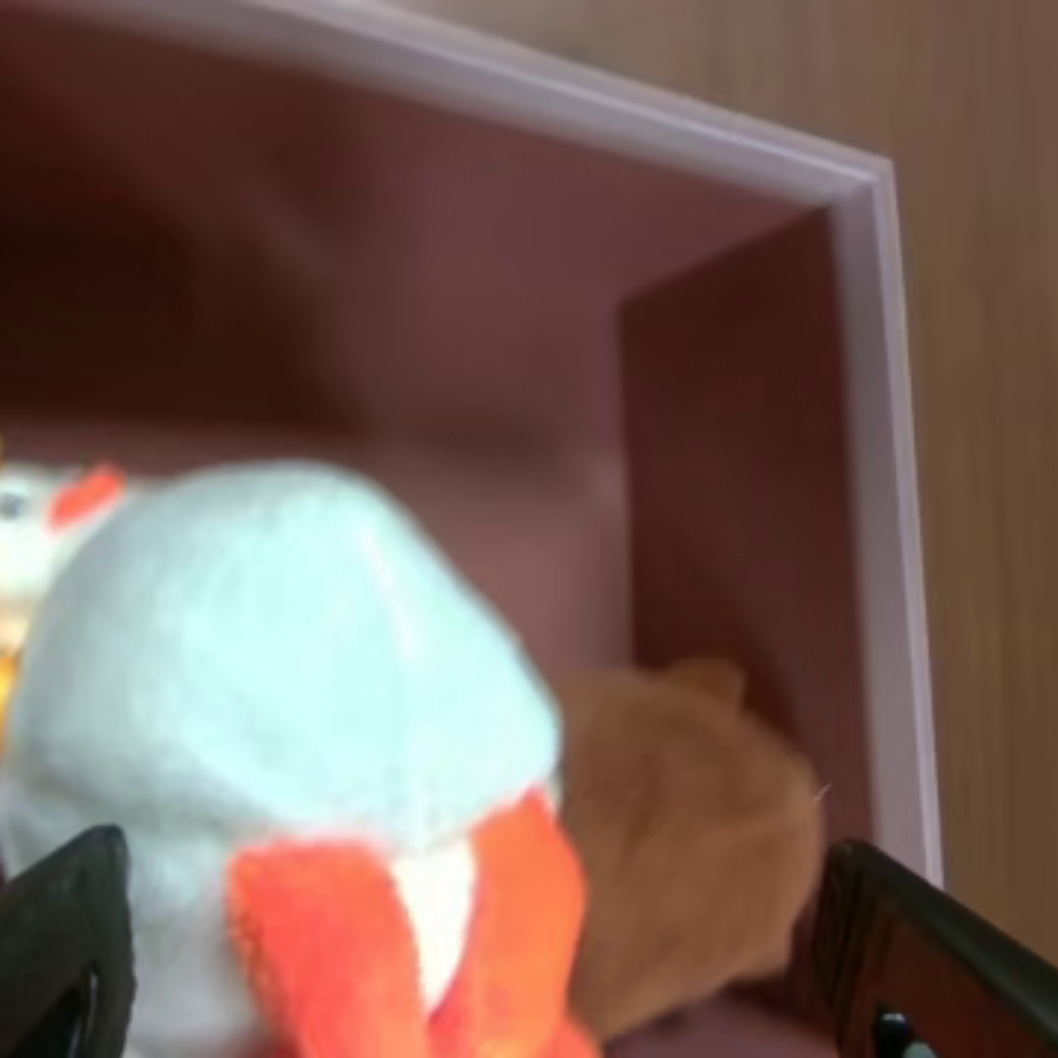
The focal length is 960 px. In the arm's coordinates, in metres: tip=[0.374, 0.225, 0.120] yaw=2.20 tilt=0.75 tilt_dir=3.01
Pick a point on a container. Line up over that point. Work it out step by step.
Container: at (180, 233)
Where the gripper would land: (410, 839)
Error right in the picture ≈ -0.002 m
Error up in the picture ≈ 0.108 m
Picture right, in the arm's axes = (cos(yaw), sin(yaw)) = (cos(2.20), sin(2.20)) = (-0.589, 0.808)
Picture up, in the arm's axes = (-sin(yaw), cos(yaw)) = (-0.808, -0.589)
Move = error right × picture right + error up × picture up = -0.002 × (-0.589, 0.808) + 0.108 × (-0.808, -0.589) = (-0.086, -0.065) m
Target = tip + move = (0.374, 0.225) + (-0.086, -0.065) = (0.288, 0.160) m
Length of the move = √((-0.086)² + (-0.065)²) = 0.108 m
Lined up already (within 0.02 m)? 0.108 ≥ 0.02, so no
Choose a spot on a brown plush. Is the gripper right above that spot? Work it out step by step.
Brown plush: at (689, 789)
Where the gripper would land: (410, 839)
Error right in the picture ≈ 0.070 m
Error up in the picture ≈ -0.005 m, ignoring height (the point only appears above the landing spot because of the viewpoint)
Picture right, in the arm's axes = (cos(yaw), sin(yaw)) = (cos(2.20), sin(2.20)) = (-0.589, 0.808)
Picture up, in the arm's axes = (-sin(yaw), cos(yaw)) = (-0.808, -0.589)
Move = error right × picture right + error up × picture up = 0.070 × (-0.589, 0.808) + (-0.005) × (-0.808, -0.589) = (-0.037, 0.060) m
Target = tip + move = (0.374, 0.225) + (-0.037, 0.060) = (0.337, 0.285) m
Length of the move = √((-0.037)² + 0.060²) = 0.070 m
Lined up (within 0.02 m)? 0.070 ≥ 0.02, so no
